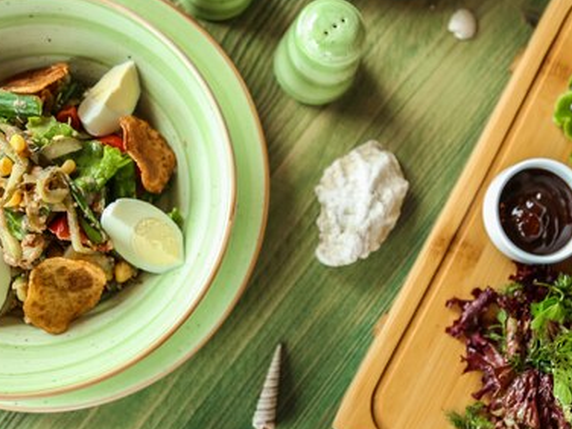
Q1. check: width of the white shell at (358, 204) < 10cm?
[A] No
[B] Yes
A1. B

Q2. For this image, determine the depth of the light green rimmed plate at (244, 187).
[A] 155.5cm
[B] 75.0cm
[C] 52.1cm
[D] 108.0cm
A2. B

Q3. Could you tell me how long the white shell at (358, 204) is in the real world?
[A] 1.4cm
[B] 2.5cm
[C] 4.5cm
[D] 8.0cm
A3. D

